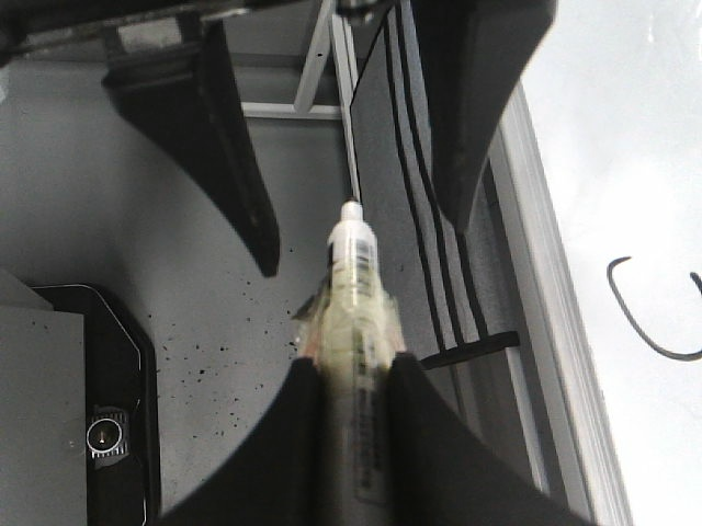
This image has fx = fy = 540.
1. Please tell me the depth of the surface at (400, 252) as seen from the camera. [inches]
23.8 inches
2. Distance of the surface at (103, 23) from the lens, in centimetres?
11.3 centimetres
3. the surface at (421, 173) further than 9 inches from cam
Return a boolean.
true
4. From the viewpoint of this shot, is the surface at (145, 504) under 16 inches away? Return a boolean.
false
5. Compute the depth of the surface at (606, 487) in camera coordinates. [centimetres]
28.5 centimetres
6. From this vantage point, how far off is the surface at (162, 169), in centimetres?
115.6 centimetres
